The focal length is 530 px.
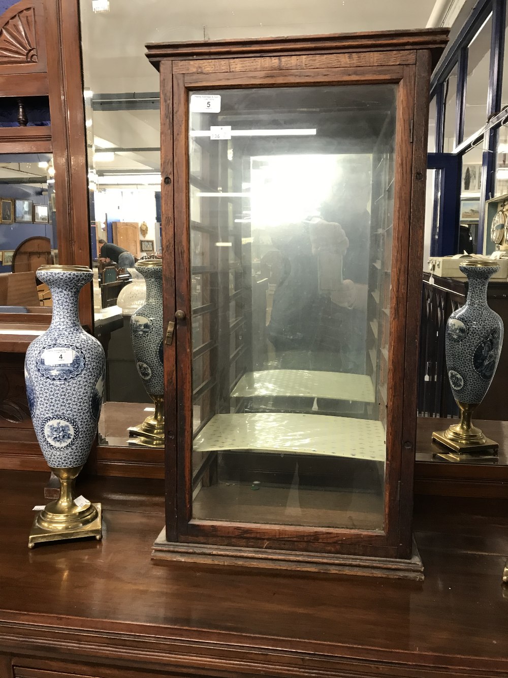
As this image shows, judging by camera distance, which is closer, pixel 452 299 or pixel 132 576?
pixel 132 576

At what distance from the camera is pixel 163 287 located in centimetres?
105

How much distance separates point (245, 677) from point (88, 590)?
34 cm

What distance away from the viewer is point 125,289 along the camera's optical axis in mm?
1443

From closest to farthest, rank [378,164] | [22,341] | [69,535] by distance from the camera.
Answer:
1. [378,164]
2. [69,535]
3. [22,341]

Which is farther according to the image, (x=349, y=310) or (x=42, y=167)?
(x=42, y=167)

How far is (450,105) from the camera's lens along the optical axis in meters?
1.29

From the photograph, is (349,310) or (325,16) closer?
(349,310)

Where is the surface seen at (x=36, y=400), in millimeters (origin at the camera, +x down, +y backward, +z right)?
(131, -1134, -465)

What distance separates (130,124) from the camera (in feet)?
4.58

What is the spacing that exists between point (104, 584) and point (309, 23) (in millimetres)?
1469

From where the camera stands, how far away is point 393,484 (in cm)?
104

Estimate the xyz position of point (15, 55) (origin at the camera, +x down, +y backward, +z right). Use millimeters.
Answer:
(-740, -1388, -623)

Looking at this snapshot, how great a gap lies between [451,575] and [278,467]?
15.8 inches

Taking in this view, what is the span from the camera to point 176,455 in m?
1.09

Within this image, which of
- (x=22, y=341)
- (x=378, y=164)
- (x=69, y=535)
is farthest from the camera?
(x=22, y=341)

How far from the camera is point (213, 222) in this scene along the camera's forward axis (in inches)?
42.1

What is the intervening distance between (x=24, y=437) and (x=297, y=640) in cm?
106

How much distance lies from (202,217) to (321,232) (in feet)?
0.78

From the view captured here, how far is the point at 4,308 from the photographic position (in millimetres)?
1497

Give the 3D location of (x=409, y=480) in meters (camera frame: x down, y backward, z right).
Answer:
(0.27, -1.03, 0.30)

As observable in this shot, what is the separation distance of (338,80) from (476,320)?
25.0 inches

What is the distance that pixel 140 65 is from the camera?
1.33 meters
